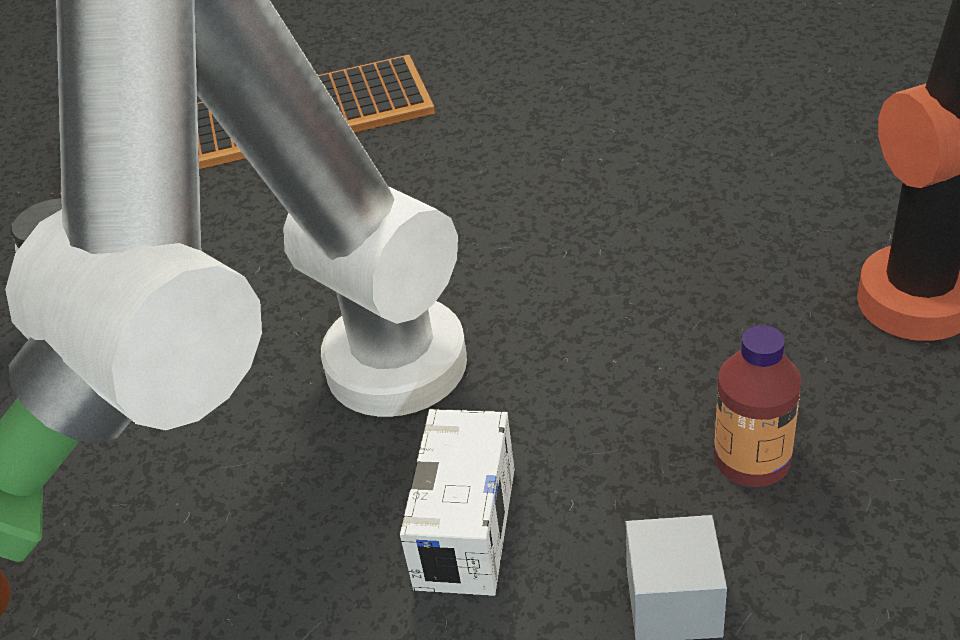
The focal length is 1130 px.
Tell me the width of the bottle in the real world. Tell me briefly.
0.058 meters
how long is the box at pixel (459, 502)
Tell me briefly.
0.137 meters, roughly.
